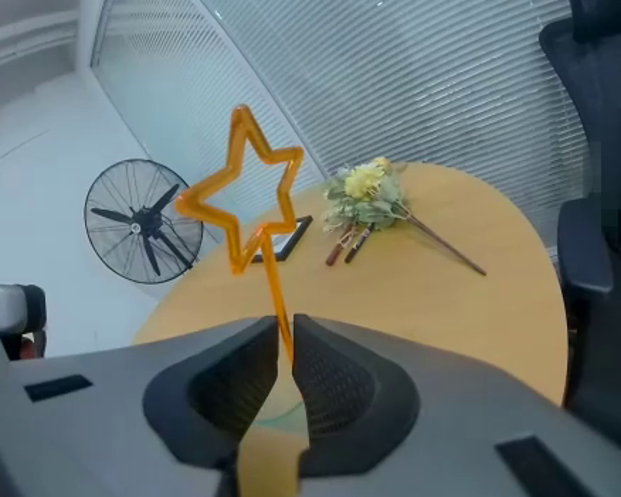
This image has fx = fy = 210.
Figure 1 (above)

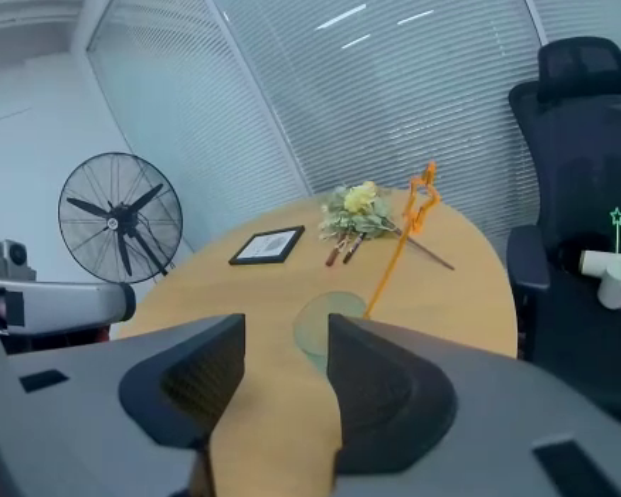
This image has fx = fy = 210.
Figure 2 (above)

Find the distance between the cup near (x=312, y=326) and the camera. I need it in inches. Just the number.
8.4
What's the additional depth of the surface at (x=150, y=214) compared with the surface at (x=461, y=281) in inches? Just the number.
30.5
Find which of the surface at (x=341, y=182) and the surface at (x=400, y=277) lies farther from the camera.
surface at (x=341, y=182)
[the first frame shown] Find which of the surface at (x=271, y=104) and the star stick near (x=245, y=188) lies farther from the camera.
star stick near (x=245, y=188)
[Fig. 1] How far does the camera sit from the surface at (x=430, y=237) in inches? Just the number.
11.4
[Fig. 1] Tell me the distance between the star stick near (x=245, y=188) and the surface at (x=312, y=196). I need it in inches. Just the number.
21.8
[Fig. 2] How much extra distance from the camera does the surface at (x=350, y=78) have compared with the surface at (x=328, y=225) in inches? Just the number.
4.5
